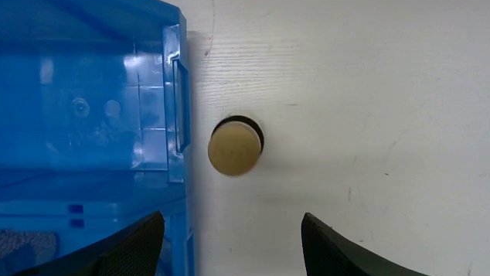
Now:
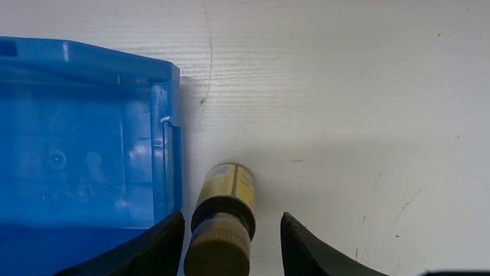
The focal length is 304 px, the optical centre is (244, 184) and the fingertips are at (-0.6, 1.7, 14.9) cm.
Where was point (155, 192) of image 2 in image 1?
[168, 134]
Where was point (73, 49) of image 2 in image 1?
out of view
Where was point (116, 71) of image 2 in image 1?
[131, 10]
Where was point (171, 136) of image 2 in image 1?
[180, 78]
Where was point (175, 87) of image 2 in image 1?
[182, 32]
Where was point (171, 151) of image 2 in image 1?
[181, 93]
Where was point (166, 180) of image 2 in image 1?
[177, 121]
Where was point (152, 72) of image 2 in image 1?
[163, 13]
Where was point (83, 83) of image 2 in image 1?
[103, 38]
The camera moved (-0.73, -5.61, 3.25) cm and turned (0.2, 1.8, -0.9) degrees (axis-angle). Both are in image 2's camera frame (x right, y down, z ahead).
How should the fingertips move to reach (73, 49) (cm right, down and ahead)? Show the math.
Match in image 1: out of view, so can't triangulate
Depth by eye ~ 14.5 cm
Right of the camera ~ -8.3 cm
Down from the camera ~ -6.5 cm
Offset = (right, down, depth) - fingertips = (-8.3, -6.5, 14.5) - (-0.6, 1.7, 14.9) = (-7.7, -8.2, -0.4) cm
Between the fingers? no
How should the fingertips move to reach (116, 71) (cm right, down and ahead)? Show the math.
Match in image 1: (131, 10)
Lens distortion: small
Corrected for the turn = (131, 10) rotated by (-0.2, -1.8, 0.9) degrees = (123, 7)
Shift in y = 7 - 71 = -64 px
Pixels from centre = 7 - 184 = -177 px
Depth = (focal length * move down - pixels from centre * move ahead) / shift = (304 * (-5.61) - (-177) * 3.25) / (-64) = (-1705.44 - (-575.25)) / (-64) = -1130.19 / (-64) = 17.7 cm
Right of the camera = (x - centre x) * depth / focal length = (116 - 244) * 17.7 / 304 = -7.5 cm
Down from the camera = (y - centre y) * depth / focal length = (71 - 184) * 17.7 / 304 = -6.6 cm
Offset = (right, down, depth) - fingertips = (-7.5, -6.6, 17.7) - (-0.6, 1.7, 14.9) = (-6.9, -8.3, 2.8) cm
Between the fingers? no
